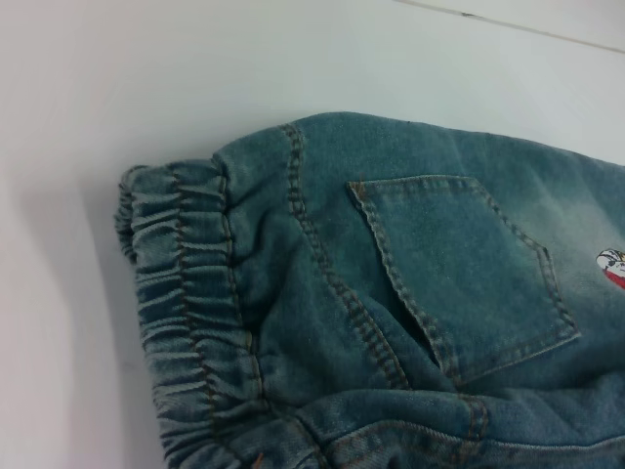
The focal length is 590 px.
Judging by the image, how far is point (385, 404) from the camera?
22.8cm

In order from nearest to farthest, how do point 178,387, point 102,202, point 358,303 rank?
point 178,387 < point 102,202 < point 358,303

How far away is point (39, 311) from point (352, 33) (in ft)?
0.888

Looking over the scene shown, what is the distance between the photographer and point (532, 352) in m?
0.308

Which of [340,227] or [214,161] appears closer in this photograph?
[214,161]

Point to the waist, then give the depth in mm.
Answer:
(187, 292), 222 mm

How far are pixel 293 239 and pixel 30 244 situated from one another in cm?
10.5

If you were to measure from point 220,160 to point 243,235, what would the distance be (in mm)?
32

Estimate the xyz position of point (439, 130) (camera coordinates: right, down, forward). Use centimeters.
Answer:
(8.4, -6.7, 37.3)

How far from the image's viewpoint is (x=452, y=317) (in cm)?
29.5

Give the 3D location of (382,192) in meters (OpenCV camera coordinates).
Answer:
(0.041, -0.024, 0.318)

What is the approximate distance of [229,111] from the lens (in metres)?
0.299

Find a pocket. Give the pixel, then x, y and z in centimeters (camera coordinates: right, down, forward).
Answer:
(470, 273), at (9.2, 2.0, 33.3)

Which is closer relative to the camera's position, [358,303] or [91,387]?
[91,387]

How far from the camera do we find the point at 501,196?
15.06 inches

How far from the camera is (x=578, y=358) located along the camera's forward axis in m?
0.324

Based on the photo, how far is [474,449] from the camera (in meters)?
0.232

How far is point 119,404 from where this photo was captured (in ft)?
0.679
